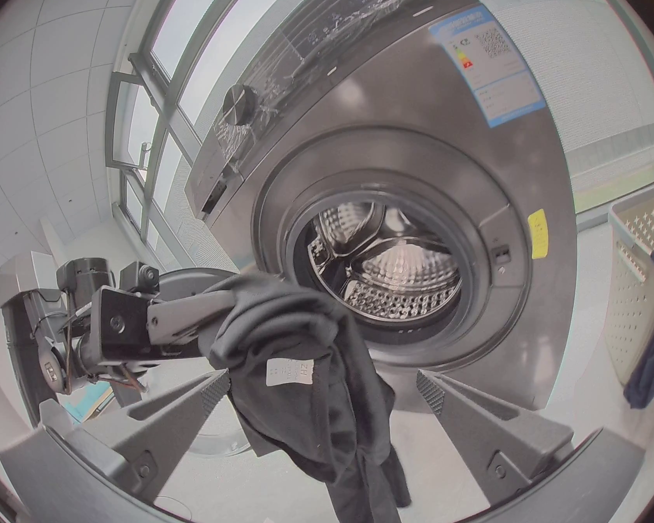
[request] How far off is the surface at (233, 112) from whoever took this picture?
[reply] That's 22.2 cm.
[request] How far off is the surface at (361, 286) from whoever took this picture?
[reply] That's 64.3 cm.
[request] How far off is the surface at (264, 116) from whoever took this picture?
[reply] That's 21.8 cm.
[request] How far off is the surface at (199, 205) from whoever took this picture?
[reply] That's 37.7 cm.
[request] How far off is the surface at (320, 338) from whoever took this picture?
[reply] That's 11.2 cm.
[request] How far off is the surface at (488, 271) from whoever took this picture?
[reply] That's 21.2 cm.
